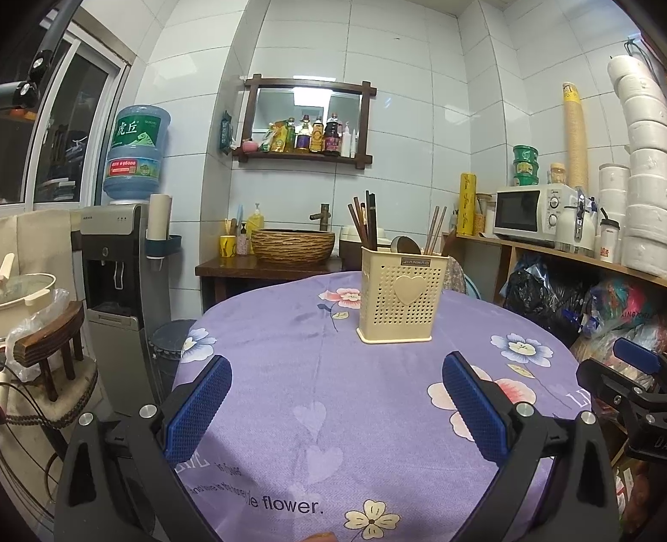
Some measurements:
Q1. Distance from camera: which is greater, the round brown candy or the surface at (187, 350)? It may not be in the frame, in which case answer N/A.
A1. N/A

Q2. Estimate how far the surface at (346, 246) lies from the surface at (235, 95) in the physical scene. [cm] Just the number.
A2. 105.2

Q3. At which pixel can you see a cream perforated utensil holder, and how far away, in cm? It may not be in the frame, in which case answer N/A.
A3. (400, 293), 41.4 centimeters

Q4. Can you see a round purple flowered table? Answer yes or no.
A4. Yes

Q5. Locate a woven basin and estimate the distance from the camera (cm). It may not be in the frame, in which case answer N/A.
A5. (294, 244), 103.6 centimeters

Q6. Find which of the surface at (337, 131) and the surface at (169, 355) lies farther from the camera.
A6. surface at (337, 131)

